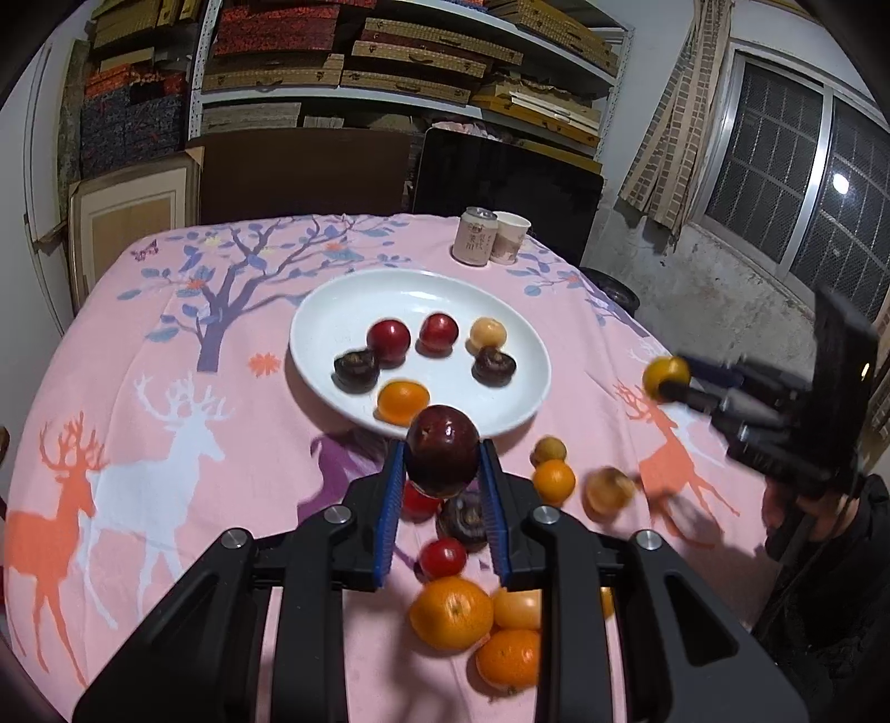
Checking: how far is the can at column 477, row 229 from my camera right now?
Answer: Approx. 51.9 centimetres.
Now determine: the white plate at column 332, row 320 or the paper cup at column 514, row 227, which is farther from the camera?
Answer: The paper cup.
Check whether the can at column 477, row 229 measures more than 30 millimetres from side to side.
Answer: Yep.
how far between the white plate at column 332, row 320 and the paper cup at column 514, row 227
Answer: Approx. 36.6 centimetres.
